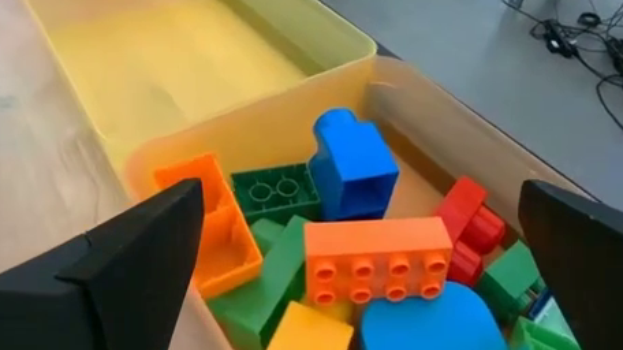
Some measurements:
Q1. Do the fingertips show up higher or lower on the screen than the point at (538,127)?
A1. lower

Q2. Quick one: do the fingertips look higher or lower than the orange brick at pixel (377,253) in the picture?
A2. higher

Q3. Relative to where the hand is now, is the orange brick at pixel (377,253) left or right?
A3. right

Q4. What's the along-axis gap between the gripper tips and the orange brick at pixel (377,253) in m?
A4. 0.062 m

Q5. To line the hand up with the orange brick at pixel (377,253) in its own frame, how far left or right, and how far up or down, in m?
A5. right 0.013 m, then down 0.064 m

